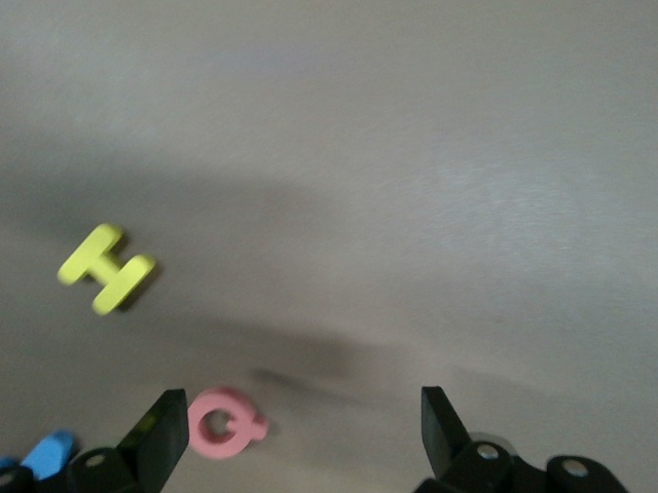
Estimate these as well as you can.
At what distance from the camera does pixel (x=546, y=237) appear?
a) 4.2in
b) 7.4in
b
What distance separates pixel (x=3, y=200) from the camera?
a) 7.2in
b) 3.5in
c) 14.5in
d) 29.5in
a
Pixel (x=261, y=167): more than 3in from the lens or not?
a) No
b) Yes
b
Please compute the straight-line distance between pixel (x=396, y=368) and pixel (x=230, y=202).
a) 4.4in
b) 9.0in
a
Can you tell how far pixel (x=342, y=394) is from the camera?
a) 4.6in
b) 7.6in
b
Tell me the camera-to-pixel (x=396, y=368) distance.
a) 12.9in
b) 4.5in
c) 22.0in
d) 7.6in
d
